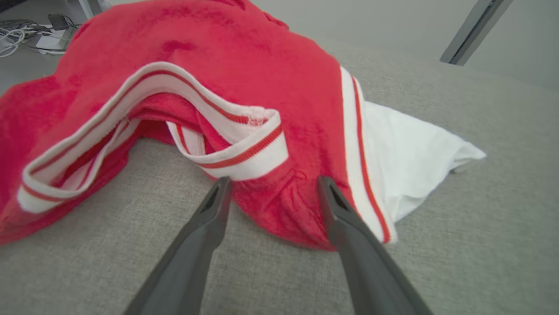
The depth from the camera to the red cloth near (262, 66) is 11.1 cm.
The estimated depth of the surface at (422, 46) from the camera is 52.8 cm.
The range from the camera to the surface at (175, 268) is 6.0 cm.
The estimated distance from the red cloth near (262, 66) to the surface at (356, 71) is 16.5 cm.
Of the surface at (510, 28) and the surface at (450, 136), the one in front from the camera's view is the surface at (450, 136).
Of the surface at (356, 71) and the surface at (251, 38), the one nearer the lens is the surface at (251, 38).
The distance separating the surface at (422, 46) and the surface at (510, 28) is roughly 18.1 cm.
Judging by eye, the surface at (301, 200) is 9.6 cm from the camera.
